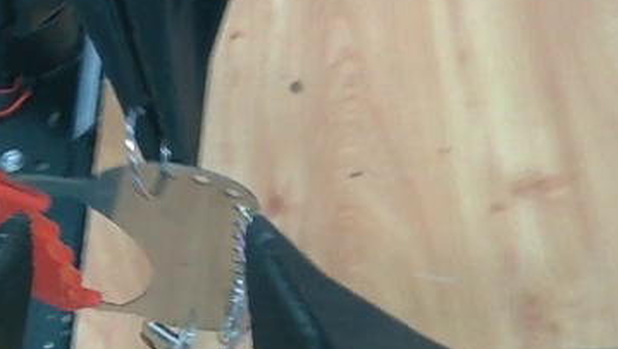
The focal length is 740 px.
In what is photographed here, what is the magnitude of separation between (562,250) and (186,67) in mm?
381

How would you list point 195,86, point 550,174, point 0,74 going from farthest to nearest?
1. point 550,174
2. point 0,74
3. point 195,86

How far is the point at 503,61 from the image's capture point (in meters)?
0.553

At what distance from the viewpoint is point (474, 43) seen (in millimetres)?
555

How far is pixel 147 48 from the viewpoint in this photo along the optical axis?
15.4cm

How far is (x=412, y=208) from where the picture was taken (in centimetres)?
49.0

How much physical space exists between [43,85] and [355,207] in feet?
0.717

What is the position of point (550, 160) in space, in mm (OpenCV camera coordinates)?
(154, -10, 523)

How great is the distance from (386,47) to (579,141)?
0.141m

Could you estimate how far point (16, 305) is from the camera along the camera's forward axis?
12.3cm

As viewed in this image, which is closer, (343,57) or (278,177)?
(278,177)

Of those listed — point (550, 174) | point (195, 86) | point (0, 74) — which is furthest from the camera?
point (550, 174)

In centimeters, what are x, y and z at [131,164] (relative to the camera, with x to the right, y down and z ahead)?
(-4.2, -0.2, 17.2)

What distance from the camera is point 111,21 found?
5.91 inches

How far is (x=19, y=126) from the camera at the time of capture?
0.457 metres

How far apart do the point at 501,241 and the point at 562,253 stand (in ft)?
0.120

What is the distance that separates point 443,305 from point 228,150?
16.1 centimetres

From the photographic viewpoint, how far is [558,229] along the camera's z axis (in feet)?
1.646

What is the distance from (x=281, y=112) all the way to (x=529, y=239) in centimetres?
17.3

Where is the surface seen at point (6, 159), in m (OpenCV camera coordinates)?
(-0.191, -0.009, 0.444)

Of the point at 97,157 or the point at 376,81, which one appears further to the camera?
the point at 376,81

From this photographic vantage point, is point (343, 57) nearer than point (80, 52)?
No

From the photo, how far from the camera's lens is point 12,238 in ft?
0.398
